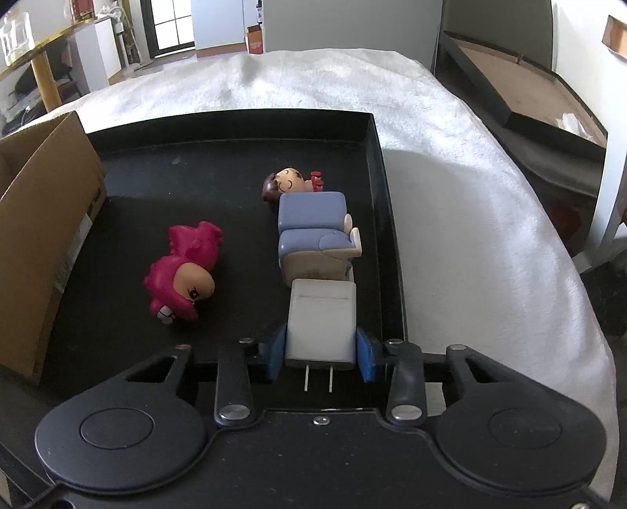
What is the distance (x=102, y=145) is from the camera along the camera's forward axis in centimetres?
25.0

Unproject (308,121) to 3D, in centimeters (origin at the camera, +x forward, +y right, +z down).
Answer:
(24.5, -1.1, -12.2)

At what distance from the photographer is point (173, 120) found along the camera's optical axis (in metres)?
0.239

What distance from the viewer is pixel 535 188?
31.0 cm

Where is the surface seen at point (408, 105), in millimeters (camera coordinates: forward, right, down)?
(329, 112, -194)

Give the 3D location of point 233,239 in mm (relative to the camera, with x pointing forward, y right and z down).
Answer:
(189, -59, -11)

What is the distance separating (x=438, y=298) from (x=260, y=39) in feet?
7.012

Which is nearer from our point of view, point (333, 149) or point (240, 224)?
point (240, 224)

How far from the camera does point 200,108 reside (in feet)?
1.123

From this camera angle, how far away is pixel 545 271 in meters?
0.172

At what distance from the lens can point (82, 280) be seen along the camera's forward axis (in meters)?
0.164

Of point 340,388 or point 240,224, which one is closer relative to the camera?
point 340,388

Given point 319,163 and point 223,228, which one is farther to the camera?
point 319,163

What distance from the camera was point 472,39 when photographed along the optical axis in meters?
0.473

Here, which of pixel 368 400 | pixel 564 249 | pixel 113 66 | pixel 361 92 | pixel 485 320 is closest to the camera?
pixel 368 400

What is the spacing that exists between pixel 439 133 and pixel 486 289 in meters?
0.198

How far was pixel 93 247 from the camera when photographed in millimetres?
182

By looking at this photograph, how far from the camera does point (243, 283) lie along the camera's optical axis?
170 millimetres

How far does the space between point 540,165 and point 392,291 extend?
0.343m

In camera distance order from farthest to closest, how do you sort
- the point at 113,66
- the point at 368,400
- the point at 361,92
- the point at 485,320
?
1. the point at 113,66
2. the point at 361,92
3. the point at 485,320
4. the point at 368,400

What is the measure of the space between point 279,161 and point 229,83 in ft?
0.920

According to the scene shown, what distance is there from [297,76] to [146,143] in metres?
0.266

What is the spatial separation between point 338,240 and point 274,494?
0.118 metres
